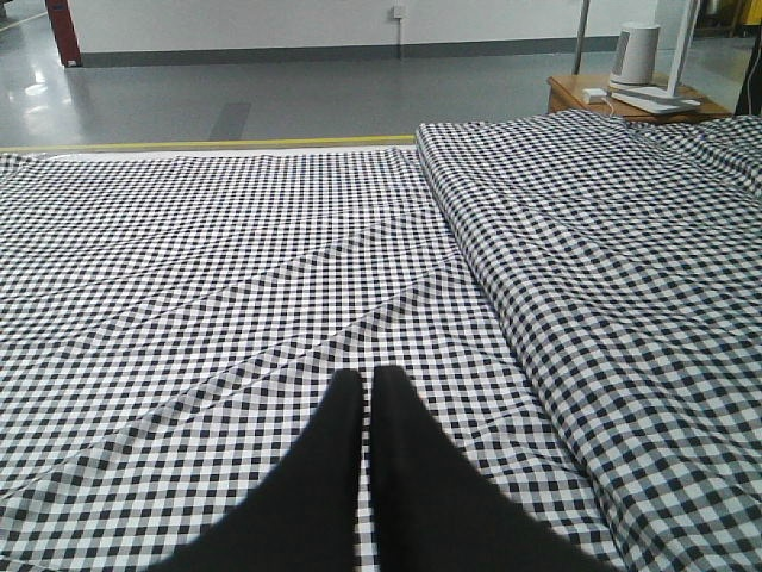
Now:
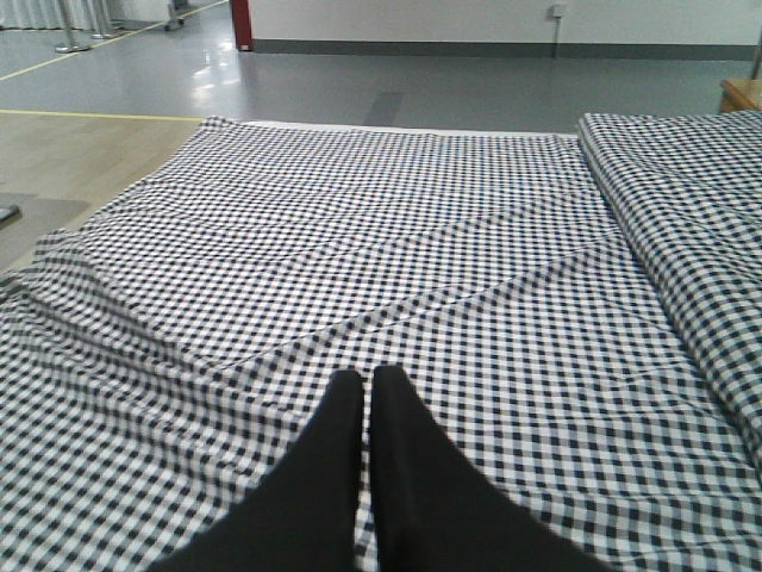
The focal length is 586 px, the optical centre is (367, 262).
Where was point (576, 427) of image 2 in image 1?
hidden
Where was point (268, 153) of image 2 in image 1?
[73, 194]
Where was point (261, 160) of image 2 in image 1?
[63, 204]
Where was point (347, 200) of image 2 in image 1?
[166, 246]
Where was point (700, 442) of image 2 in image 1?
[552, 503]
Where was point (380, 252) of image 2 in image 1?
[202, 309]
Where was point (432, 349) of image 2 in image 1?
[259, 432]
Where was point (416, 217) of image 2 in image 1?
[246, 258]
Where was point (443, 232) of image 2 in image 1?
[276, 275]
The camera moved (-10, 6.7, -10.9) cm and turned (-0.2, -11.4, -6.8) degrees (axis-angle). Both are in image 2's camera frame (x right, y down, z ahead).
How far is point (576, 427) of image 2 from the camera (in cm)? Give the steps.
In image 1: hidden, so can't triangulate
Depth by eye ≈ 67.6 cm
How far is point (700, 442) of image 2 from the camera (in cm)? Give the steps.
In image 1: (552, 503)
Lens distortion: small
Corrected for the turn = (552, 503) rotated by (0.2, 11.4, 6.8) degrees = (656, 550)
Parallax in y = 550 - 442 = 108 px
Pixels from centre = 550 - 262 = 288 px
Depth = (focal length · move down - pixels from centre · move ahead) / parallax = (586 · 6.7 - 288 · (-10.9)) / 108 = (3926.2 - (-3139.2)) / 108 = 7065.4 / 108 = 65.4 cm
